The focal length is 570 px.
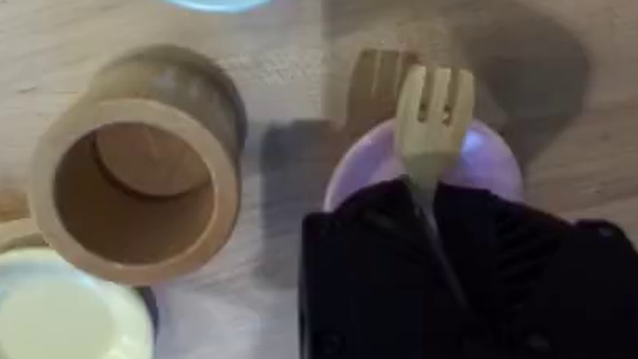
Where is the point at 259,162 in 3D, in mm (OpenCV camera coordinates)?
(-23, -7, 221)

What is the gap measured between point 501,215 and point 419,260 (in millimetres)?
37

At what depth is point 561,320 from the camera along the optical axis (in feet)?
0.432

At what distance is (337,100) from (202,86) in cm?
5.3

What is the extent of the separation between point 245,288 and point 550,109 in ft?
0.467

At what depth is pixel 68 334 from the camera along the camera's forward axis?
0.230 metres

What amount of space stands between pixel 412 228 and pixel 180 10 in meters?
0.108

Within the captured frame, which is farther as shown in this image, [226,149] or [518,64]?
[518,64]

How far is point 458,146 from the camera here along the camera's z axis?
195 millimetres

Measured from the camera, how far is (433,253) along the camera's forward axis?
15.6 centimetres

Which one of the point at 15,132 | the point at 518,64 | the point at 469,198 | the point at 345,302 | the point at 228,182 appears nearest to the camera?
the point at 345,302

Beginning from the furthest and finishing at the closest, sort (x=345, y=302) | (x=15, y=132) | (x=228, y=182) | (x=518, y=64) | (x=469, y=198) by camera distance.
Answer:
(x=518, y=64)
(x=15, y=132)
(x=469, y=198)
(x=228, y=182)
(x=345, y=302)

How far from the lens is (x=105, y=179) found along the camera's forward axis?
19.8 centimetres

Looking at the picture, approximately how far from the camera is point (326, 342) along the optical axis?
129 mm

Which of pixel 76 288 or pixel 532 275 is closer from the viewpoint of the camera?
pixel 532 275

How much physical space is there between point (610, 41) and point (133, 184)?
188mm

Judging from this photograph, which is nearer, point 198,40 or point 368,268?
point 368,268

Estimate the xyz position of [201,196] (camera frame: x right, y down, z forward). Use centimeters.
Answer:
(-4.0, 0.6, 19.4)

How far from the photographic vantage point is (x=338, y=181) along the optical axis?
21.6 centimetres

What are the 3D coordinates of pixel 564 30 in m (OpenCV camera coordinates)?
(0.093, -0.056, 0.220)

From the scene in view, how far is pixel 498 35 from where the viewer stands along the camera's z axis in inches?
8.54

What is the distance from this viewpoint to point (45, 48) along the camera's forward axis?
193 millimetres

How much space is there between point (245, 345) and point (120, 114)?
135 mm
